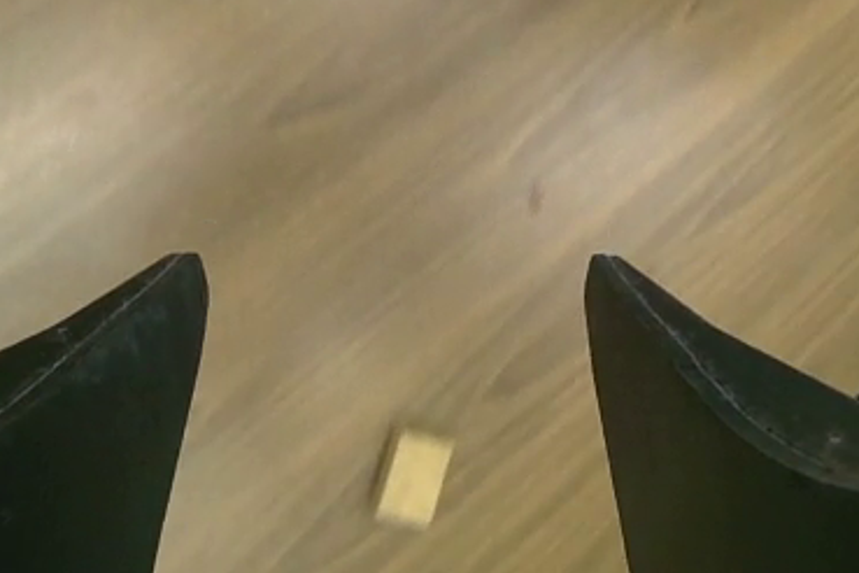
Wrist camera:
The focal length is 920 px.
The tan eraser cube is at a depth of 340 mm.
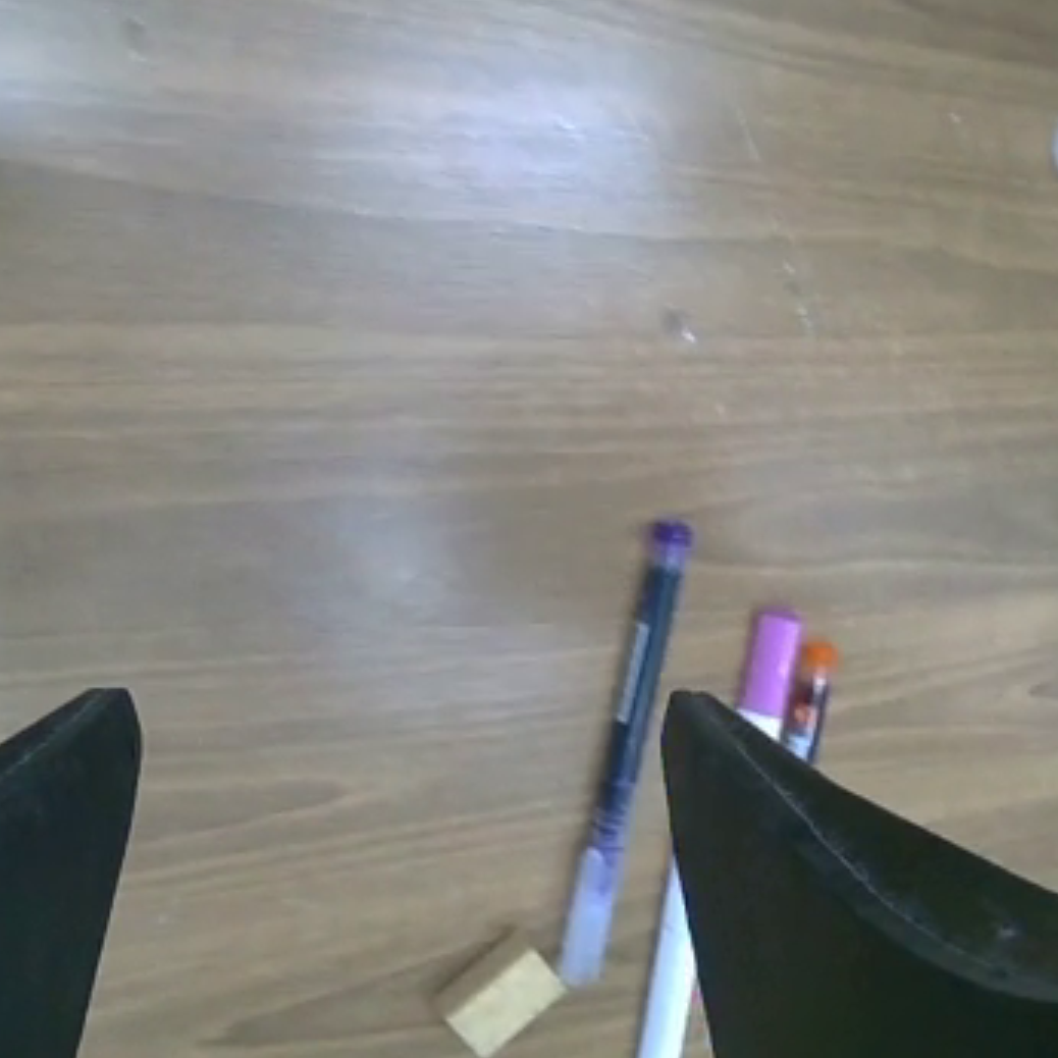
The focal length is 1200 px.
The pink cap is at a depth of 350 mm.
